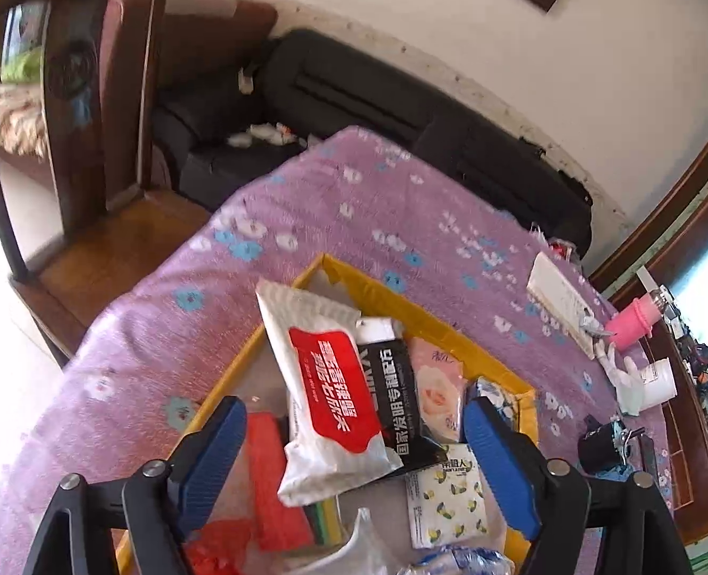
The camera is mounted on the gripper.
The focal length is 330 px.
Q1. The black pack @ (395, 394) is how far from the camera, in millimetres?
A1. 187 millimetres

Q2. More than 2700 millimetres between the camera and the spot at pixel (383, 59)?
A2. Nope

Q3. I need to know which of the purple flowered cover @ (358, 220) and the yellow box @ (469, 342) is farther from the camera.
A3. The purple flowered cover

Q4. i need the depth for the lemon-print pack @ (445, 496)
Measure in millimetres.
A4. 171 millimetres

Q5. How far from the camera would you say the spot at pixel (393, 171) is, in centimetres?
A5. 52.6 centimetres

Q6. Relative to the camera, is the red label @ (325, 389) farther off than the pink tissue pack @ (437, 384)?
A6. Nope

